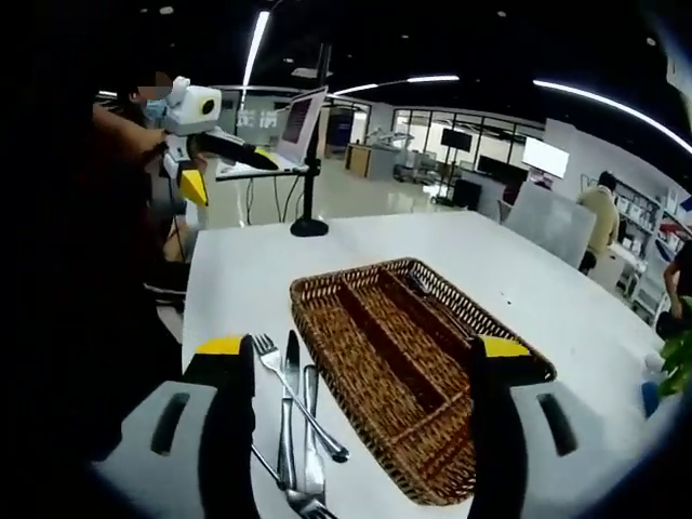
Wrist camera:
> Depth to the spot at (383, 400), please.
around 0.216 metres
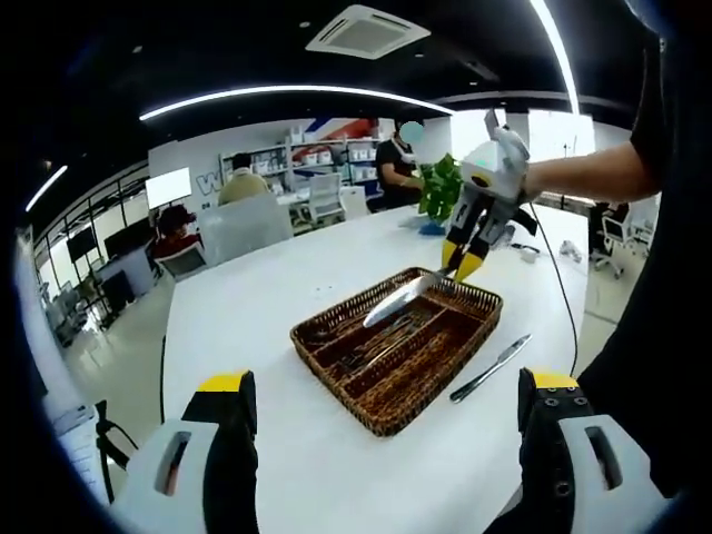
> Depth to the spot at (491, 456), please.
around 0.204 metres
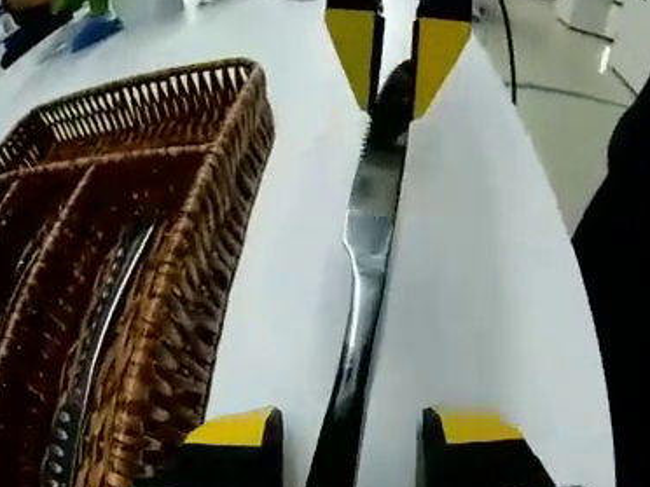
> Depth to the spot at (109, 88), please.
around 0.242 metres
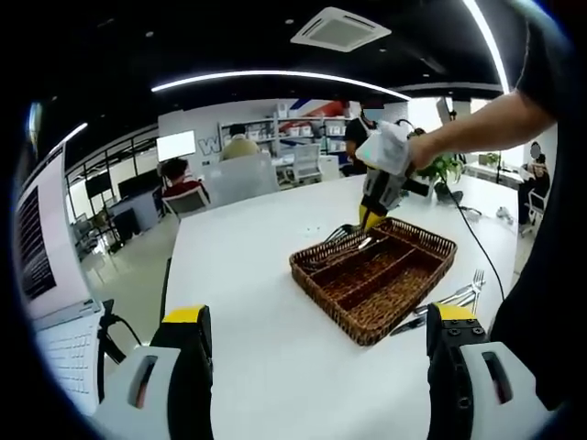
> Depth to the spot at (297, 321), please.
around 0.310 metres
